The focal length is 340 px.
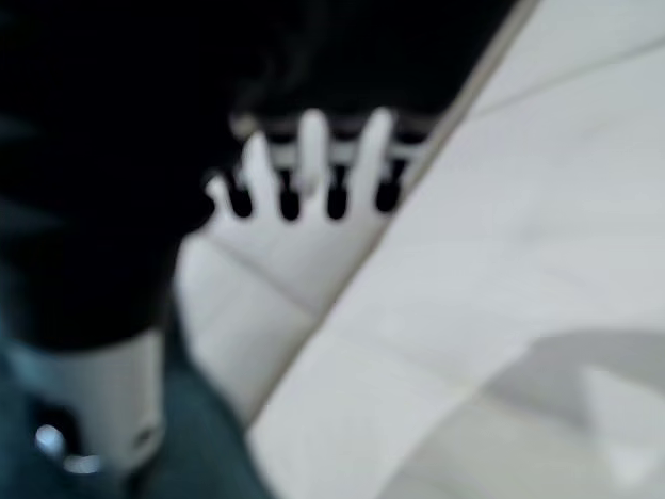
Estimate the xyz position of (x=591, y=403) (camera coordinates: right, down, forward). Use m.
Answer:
(0.113, 0.067, 0.148)

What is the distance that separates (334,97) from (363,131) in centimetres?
4.0

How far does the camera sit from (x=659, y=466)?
12.5 cm

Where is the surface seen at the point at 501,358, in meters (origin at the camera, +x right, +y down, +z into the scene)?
(0.091, 0.059, 0.184)

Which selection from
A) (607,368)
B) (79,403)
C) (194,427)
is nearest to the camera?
(79,403)

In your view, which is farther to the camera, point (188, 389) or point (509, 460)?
point (509, 460)

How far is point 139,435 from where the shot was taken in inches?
2.70

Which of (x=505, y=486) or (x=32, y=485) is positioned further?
(x=505, y=486)

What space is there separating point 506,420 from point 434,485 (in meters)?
0.052

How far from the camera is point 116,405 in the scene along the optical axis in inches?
2.45

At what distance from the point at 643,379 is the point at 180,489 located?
0.177m

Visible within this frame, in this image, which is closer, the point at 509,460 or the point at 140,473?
the point at 140,473

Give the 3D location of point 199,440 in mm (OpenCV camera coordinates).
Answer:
(-36, 52, 88)

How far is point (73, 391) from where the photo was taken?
0.058m

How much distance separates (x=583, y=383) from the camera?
15.3cm

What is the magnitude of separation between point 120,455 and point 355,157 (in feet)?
0.338

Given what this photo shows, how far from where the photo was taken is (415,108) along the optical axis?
6.7 cm

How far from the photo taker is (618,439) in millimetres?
136

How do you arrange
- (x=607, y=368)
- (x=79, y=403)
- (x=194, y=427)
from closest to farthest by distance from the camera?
(x=79, y=403) < (x=194, y=427) < (x=607, y=368)

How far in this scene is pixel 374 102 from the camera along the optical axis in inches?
2.56

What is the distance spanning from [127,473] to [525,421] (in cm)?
16.8

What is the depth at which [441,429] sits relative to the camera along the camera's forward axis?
0.187 meters

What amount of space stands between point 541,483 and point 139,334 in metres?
0.176
